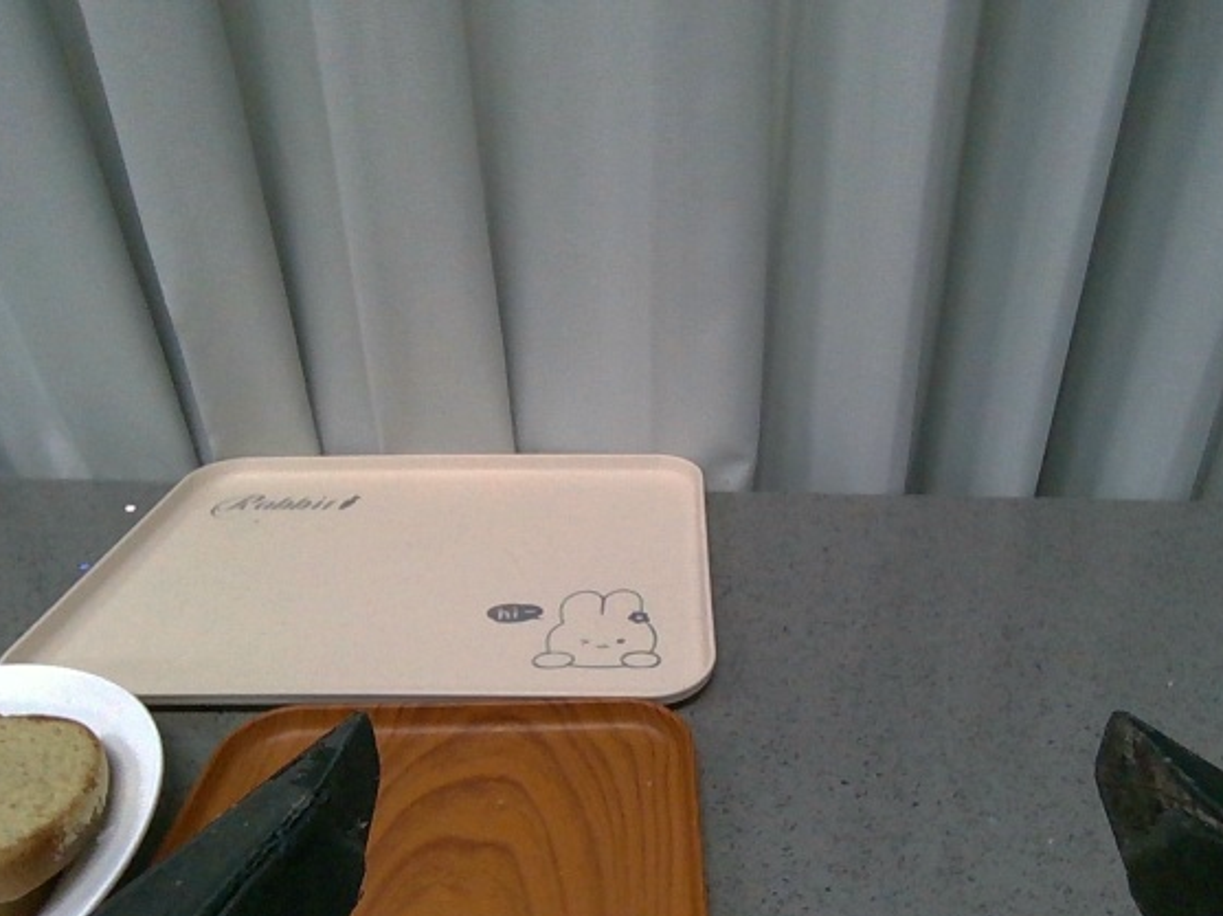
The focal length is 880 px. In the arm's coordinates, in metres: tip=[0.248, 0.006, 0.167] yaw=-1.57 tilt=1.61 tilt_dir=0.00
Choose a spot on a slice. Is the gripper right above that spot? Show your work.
Slice: at (25, 778)
Where the gripper would land: below the picture
Offset right in the picture ≈ -0.264 m
Offset up in the picture ≈ 0.183 m
Picture right, in the arm's axes = (cos(yaw), sin(yaw)) = (cos(-1.57), sin(-1.57)) = (0.001, -1.000)
Picture up, in the arm's axes = (-sin(yaw), cos(yaw)) = (1.000, 0.001)
Move = offset right * picture right + offset up * picture up = -0.264 * (0.001, -1.000) + 0.183 * (1.000, 0.001) = (0.183, 0.264) m
Target = tip + move = (0.248, 0.006) + (0.183, 0.264) = (0.431, 0.270) m
Length of the move = sqrt(0.183^2 + 0.264^2) = 0.321 m
Lined up (within 0.02 m)? 0.321 >= 0.02, so no
